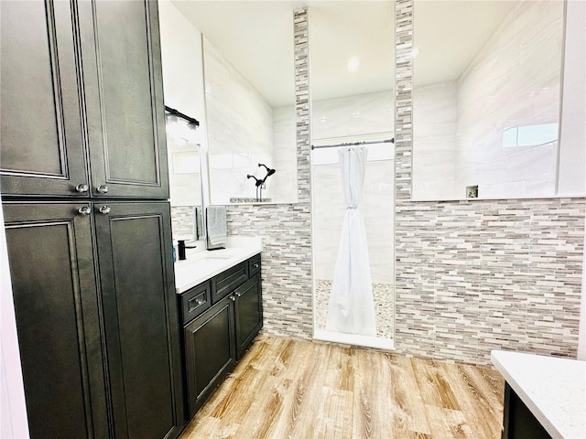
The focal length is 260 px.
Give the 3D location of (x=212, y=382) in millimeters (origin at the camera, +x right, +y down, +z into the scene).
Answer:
(-510, 1041, 1631)

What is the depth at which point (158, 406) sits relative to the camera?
47.5 inches

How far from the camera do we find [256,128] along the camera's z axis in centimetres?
345

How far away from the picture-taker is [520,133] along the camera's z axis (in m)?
2.11

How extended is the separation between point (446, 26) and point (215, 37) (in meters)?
2.05

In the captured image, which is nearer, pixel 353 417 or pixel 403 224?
pixel 353 417

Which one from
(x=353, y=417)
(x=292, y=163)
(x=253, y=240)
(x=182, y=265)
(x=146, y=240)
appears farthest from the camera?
(x=292, y=163)

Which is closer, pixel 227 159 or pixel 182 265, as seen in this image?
pixel 182 265

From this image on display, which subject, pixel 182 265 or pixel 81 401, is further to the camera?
pixel 182 265

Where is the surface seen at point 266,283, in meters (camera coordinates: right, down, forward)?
(-0.25, 0.61, 2.45)

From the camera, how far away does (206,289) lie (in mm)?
1581

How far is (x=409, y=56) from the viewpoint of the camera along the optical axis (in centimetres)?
197

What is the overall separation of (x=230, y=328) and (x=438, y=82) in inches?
145

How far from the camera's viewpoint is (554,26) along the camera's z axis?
172 centimetres

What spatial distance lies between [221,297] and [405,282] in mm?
1453

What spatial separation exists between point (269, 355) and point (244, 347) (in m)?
0.23

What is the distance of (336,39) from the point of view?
2404 millimetres

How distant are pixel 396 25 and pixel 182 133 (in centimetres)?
189

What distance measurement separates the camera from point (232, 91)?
2.83m

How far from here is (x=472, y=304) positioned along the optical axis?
6.39 ft

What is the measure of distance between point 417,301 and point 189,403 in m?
1.75

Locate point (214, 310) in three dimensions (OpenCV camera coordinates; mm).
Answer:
(-507, 590, 1657)

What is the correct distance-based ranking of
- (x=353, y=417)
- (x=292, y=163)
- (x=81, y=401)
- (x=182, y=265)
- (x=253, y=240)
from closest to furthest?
1. (x=81, y=401)
2. (x=353, y=417)
3. (x=182, y=265)
4. (x=253, y=240)
5. (x=292, y=163)
